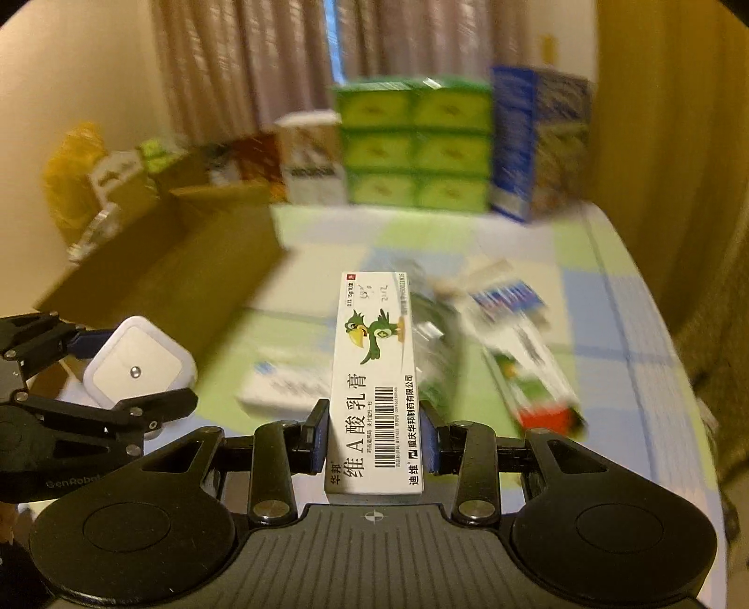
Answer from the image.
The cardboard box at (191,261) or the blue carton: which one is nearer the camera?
The cardboard box.
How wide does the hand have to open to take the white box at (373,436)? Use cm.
About 3.3 centimeters.
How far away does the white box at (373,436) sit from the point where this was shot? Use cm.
About 12.2 centimeters.
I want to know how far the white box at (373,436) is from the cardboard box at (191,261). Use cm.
About 31.5 centimeters.
